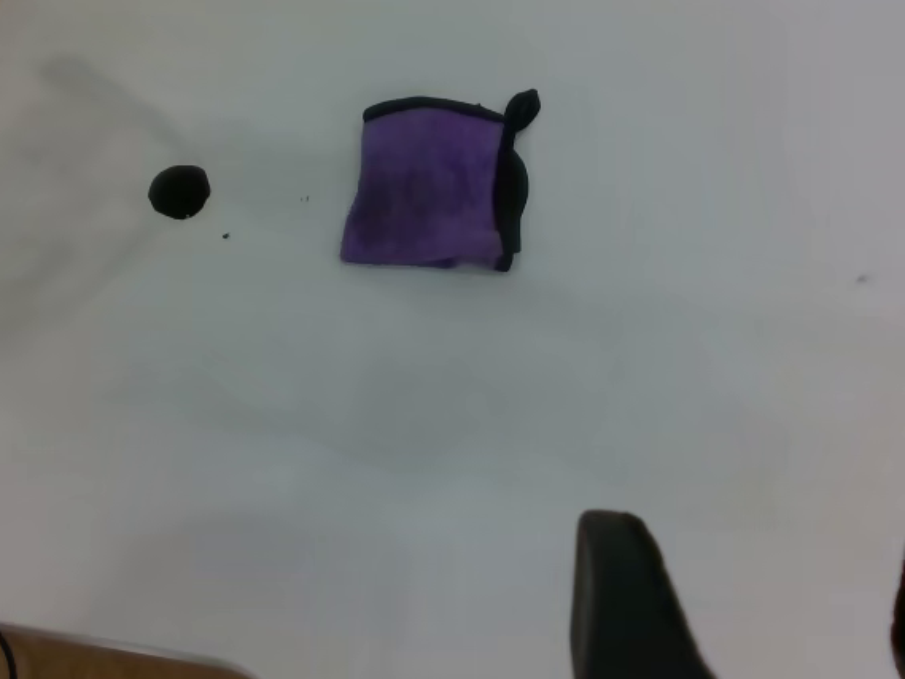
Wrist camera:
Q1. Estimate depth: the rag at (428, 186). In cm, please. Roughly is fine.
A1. Estimated at 59cm.

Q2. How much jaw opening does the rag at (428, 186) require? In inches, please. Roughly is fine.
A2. That'd be about 4in.

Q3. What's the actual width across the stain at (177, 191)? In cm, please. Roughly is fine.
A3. It measures about 4cm.

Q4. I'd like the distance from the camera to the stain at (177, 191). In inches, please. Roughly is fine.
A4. About 24in from the camera.

